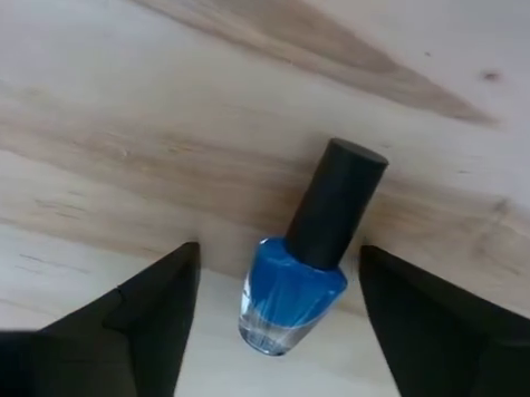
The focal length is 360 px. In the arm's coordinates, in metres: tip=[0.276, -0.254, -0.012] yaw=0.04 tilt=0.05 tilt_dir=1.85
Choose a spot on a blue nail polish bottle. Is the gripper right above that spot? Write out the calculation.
Blue nail polish bottle: at (292, 288)
Where the gripper would land: (279, 258)
Error right in the picture: about 0.002 m
Error up in the picture: about 0.001 m
Picture right, in the arm's axes = (cos(yaw), sin(yaw)) = (cos(0.04), sin(0.04)) = (0.999, 0.040)
Picture up, in the arm's axes = (-sin(yaw), cos(yaw)) = (-0.040, 0.999)
Move = error right * picture right + error up * picture up = 0.002 * (0.999, 0.040) + 0.001 * (-0.040, 0.999) = (0.002, 0.001) m
New position = tip + move = (0.276, -0.254) + (0.002, 0.001) = (0.278, -0.253) m
Length of the move = sqrt(0.002^2 + 0.001^2) = 0.002 m
Lined up (within 0.02 m)? 0.002 < 0.02, so yes
